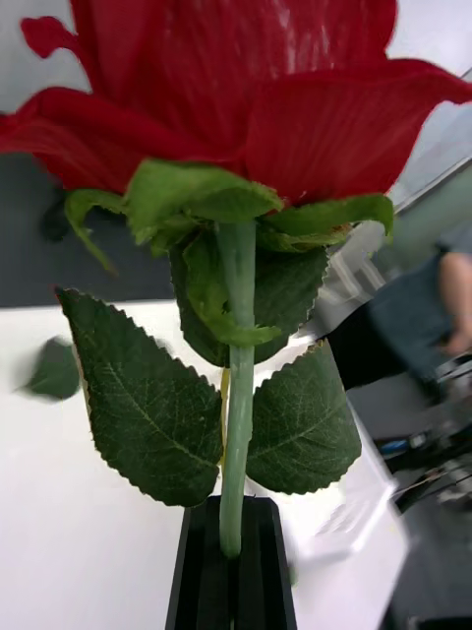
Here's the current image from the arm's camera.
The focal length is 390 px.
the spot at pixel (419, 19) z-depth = 2.54m
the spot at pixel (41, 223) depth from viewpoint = 1.68m
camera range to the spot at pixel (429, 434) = 1.26m
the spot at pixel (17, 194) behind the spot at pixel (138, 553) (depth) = 1.18m
